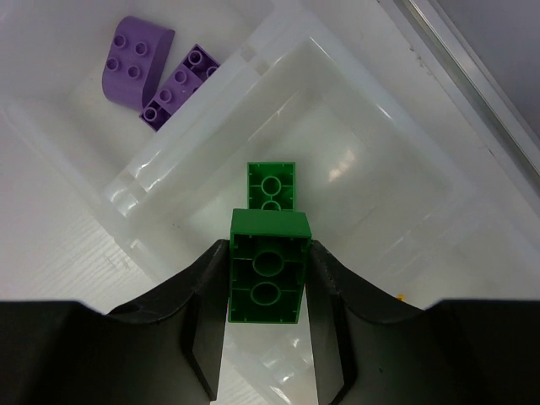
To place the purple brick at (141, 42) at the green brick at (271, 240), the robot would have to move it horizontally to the right in the image.
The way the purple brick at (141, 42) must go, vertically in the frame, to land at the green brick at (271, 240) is down.
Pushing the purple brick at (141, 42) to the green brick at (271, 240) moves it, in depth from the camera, closer
